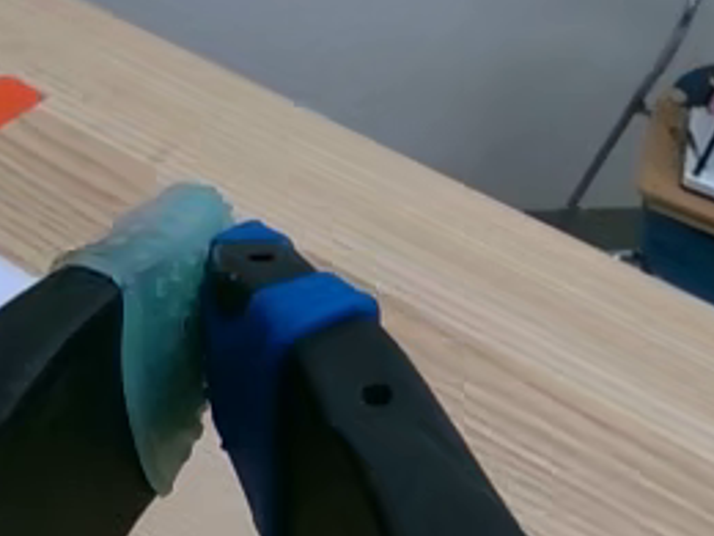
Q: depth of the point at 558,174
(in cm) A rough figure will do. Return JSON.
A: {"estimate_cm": 140}
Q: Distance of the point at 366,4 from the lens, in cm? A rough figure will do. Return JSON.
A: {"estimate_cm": 126}
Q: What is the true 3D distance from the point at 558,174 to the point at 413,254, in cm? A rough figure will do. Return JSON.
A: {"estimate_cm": 106}
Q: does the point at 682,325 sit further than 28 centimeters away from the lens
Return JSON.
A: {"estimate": true}
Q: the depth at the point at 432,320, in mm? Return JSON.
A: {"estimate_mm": 352}
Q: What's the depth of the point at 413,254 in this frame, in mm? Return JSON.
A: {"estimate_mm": 376}
